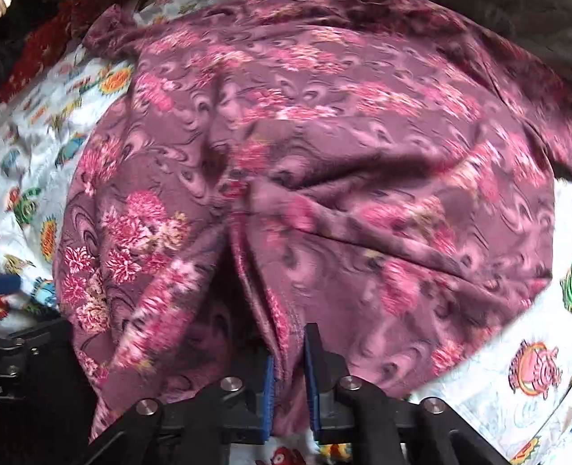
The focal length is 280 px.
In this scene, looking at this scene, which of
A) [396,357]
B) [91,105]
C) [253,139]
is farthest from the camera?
[91,105]

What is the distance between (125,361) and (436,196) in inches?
7.56

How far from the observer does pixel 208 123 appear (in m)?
0.198

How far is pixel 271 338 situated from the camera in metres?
0.097

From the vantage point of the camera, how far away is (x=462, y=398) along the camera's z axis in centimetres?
11.5

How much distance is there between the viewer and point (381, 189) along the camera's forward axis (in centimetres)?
16.2

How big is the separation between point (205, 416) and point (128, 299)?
0.360 feet

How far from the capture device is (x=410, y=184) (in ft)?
0.534

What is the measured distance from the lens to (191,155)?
0.604 ft

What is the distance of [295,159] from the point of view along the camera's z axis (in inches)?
6.12

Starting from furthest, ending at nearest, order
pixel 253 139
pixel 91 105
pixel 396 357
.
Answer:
1. pixel 91 105
2. pixel 253 139
3. pixel 396 357

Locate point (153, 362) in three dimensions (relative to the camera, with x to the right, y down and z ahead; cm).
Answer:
(-6.0, 5.8, 10.4)

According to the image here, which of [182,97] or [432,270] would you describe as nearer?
[432,270]

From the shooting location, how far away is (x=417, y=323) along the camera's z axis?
0.404ft

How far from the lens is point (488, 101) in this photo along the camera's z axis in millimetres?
201

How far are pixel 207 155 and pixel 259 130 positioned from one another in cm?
4.4

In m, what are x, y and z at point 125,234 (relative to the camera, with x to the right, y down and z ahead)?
(-0.101, 0.000, 0.152)

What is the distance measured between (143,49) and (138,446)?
1.197 ft

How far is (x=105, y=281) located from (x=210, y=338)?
0.272 ft

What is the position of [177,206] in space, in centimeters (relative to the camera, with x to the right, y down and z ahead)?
(-6.8, -1.8, 16.5)

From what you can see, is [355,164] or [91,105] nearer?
[355,164]

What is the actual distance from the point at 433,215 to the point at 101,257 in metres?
0.211
